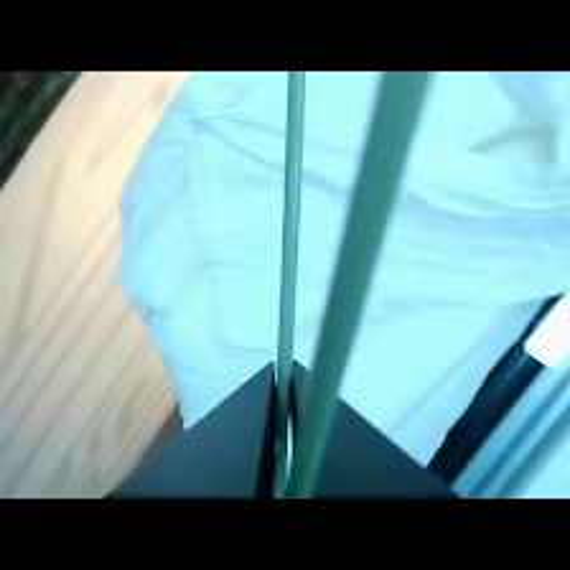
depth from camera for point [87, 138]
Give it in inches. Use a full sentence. Measured from the camera, point [87, 138] is 15.0 in away.
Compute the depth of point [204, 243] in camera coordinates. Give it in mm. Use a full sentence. The depth of point [204, 243] is 354 mm.
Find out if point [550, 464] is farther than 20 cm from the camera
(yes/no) yes
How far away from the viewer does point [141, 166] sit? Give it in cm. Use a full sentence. In camera coordinates, point [141, 166] has a depth of 37.9 cm.
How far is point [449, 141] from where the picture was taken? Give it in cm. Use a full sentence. The estimated depth of point [449, 141] from the camera is 34.6 cm.
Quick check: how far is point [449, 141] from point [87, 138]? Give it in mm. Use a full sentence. Point [449, 141] and point [87, 138] sit about 218 mm from each other.
